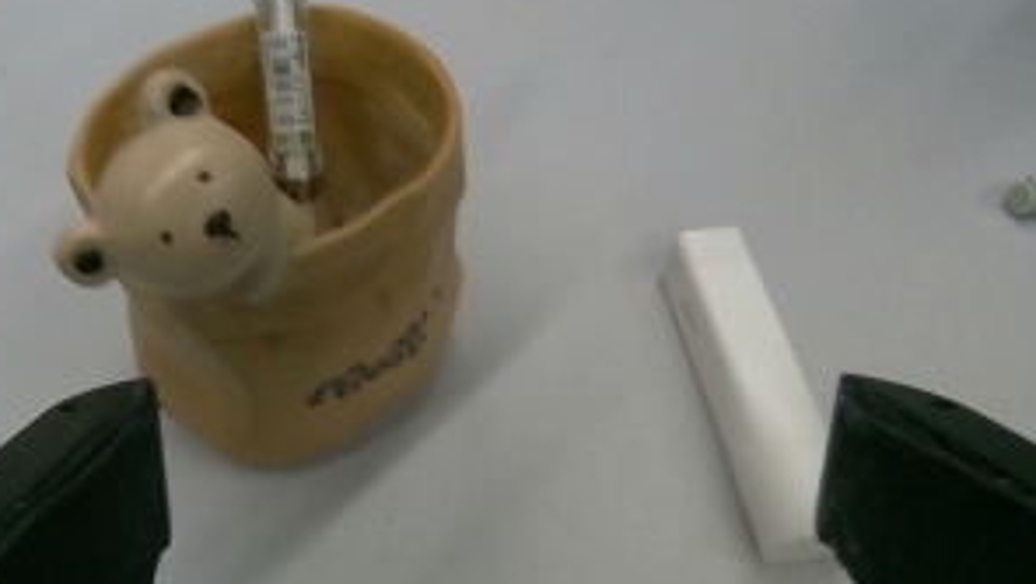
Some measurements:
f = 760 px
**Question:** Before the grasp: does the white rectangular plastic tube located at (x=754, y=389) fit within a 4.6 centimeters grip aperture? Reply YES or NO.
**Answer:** YES

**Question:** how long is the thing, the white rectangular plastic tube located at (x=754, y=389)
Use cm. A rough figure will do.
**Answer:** approx. 9 centimeters

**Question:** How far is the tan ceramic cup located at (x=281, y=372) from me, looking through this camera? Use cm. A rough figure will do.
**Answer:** approx. 16 centimeters

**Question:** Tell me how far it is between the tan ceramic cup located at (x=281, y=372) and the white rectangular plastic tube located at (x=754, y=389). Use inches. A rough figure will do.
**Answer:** approx. 4 inches

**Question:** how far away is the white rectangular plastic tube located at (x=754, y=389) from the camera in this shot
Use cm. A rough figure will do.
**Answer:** approx. 18 centimeters

